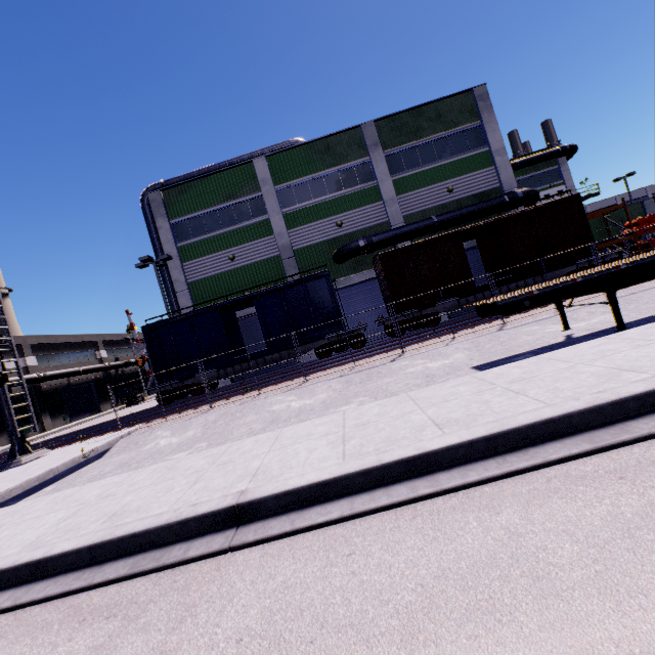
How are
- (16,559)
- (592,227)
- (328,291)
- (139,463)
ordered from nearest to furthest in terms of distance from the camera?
(16,559) → (139,463) → (328,291) → (592,227)

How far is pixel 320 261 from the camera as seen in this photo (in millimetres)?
23250

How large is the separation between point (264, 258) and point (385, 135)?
12130 mm

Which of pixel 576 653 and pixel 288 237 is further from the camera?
pixel 288 237

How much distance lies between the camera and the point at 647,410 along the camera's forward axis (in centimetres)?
342

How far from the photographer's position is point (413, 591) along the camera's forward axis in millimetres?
2172

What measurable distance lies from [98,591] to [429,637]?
3.29 m

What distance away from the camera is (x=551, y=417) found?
348 cm

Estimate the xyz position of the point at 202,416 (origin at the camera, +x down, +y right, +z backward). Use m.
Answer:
(3.45, -4.89, -12.77)

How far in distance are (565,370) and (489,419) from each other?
1895 millimetres

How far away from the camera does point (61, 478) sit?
10.4m

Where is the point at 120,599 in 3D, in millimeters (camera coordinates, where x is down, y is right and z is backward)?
(2500, -1907, -3014)

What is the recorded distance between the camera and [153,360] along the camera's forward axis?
18516 millimetres

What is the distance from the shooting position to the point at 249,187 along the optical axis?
77.2ft

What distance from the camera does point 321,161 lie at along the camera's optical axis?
2328 centimetres

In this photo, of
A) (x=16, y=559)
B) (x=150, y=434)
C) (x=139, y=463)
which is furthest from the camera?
(x=150, y=434)

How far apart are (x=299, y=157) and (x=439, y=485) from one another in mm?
24576

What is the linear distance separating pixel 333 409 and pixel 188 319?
504 inches

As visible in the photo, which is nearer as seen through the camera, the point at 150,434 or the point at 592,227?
the point at 150,434

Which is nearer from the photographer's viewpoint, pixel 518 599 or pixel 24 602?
pixel 518 599

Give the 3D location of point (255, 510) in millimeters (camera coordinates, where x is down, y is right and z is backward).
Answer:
(2021, -798, -3623)

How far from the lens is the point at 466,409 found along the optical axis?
4.47m

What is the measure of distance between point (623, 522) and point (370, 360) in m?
11.4
